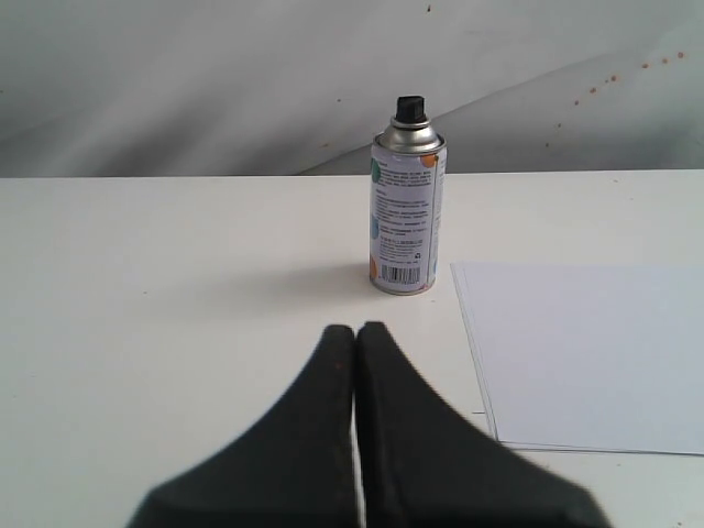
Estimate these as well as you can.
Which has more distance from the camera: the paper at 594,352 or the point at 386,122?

The point at 386,122 is further away.

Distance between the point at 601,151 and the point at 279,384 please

Around 64.0 centimetres, point to point.

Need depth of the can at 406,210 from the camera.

43.6 centimetres from the camera.

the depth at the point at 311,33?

Somewhere near 70.0 centimetres.

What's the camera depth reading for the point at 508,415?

Close to 35.0 centimetres.

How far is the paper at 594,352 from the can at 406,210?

Looks like 17.5 centimetres.

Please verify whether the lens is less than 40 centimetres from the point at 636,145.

No.

